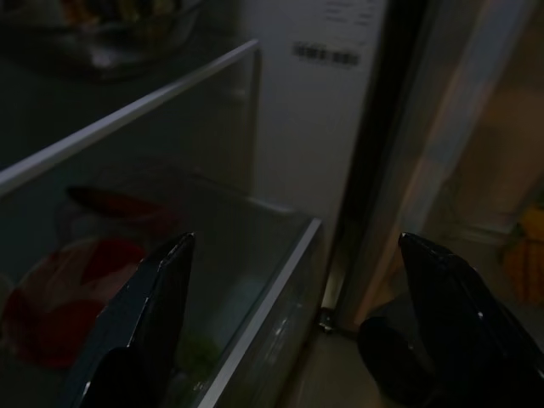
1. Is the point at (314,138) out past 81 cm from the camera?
No.
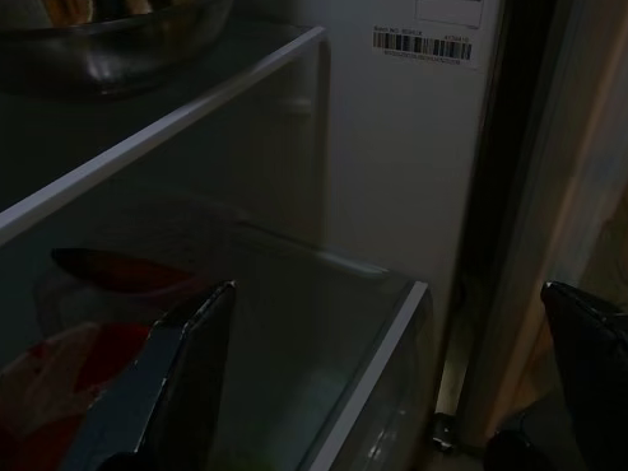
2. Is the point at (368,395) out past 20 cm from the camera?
Yes.
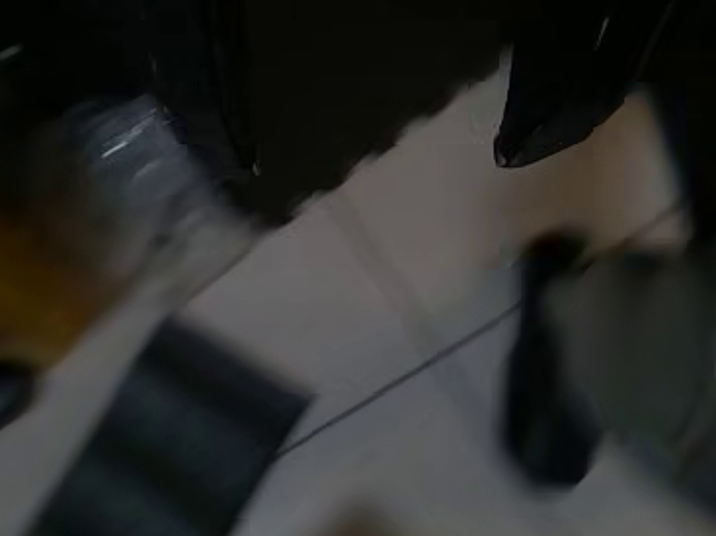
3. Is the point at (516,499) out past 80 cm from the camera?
No.
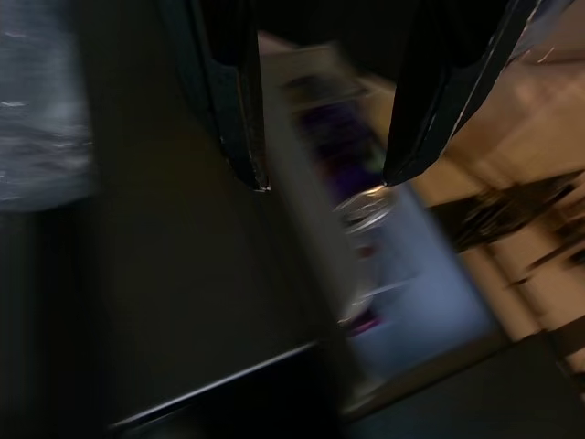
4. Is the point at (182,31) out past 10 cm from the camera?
No.
